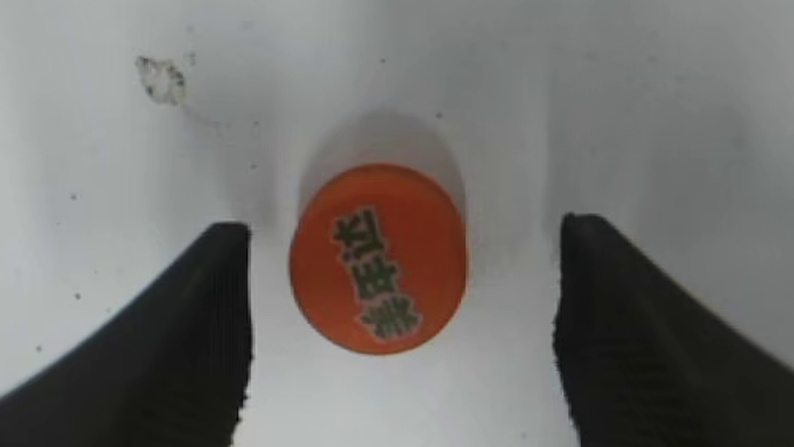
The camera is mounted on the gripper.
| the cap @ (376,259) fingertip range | 0.9 cm. |
